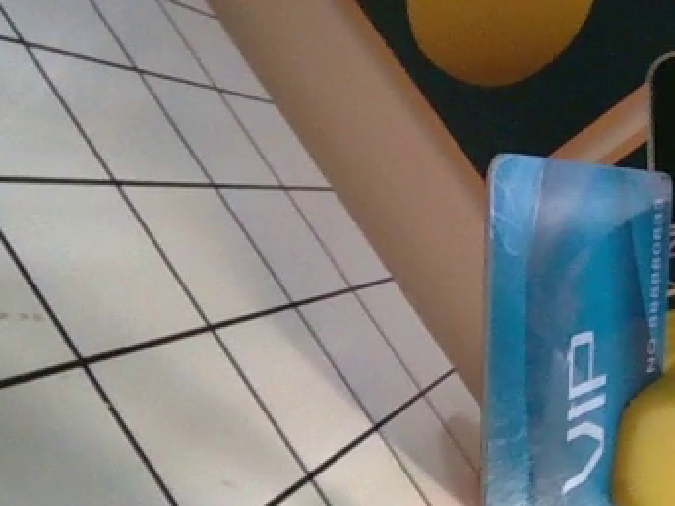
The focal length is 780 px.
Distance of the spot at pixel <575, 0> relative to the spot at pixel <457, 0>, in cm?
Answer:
11 centimetres
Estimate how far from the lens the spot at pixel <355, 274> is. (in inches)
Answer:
26 inches
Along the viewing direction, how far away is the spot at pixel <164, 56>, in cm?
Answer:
63 centimetres
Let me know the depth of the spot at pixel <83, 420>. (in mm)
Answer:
336 millimetres
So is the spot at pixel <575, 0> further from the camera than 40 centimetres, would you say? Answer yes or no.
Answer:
yes
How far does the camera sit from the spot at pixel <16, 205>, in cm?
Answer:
39 centimetres
